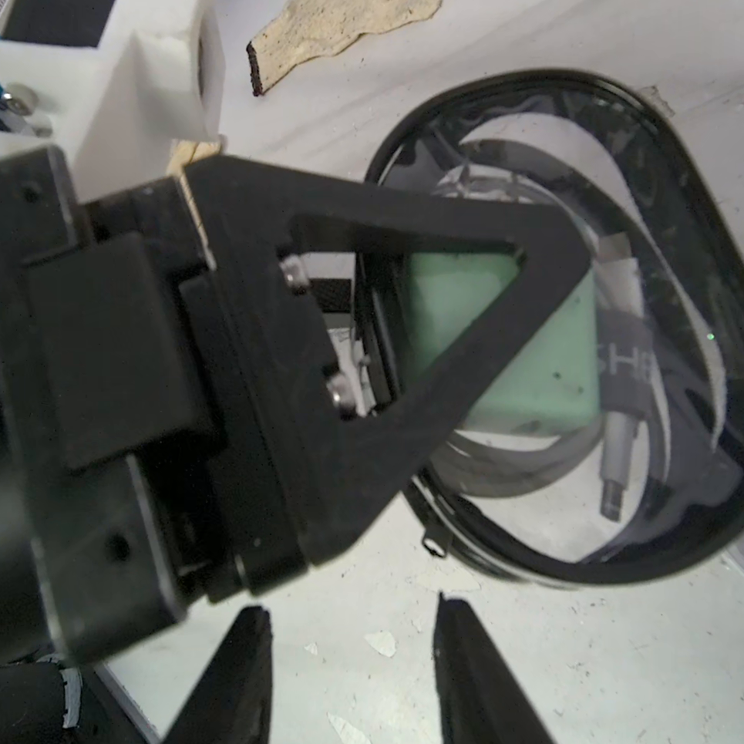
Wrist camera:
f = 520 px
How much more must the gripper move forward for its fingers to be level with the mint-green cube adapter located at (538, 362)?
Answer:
about 1.2 inches
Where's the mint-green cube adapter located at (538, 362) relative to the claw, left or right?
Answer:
right
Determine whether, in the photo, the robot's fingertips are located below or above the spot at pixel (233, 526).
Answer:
below
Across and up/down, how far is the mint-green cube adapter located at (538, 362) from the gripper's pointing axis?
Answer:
right: 1.5 inches, up: 1.4 inches
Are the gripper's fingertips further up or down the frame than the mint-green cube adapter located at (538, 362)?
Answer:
down
